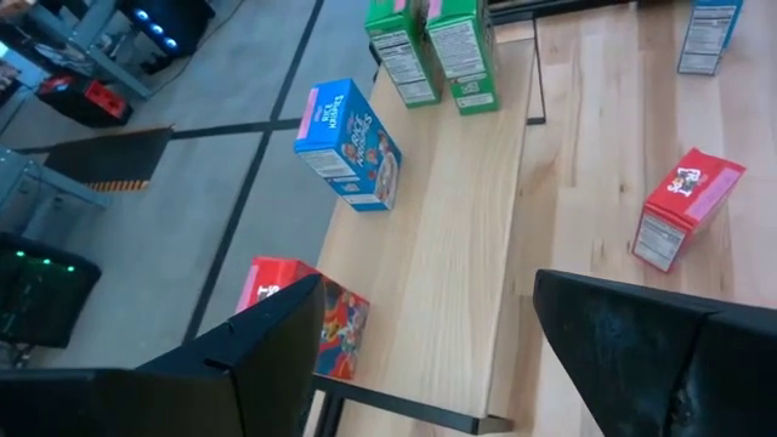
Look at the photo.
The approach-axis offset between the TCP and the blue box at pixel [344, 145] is 0.237m.
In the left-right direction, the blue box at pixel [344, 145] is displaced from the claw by 0.052m left.
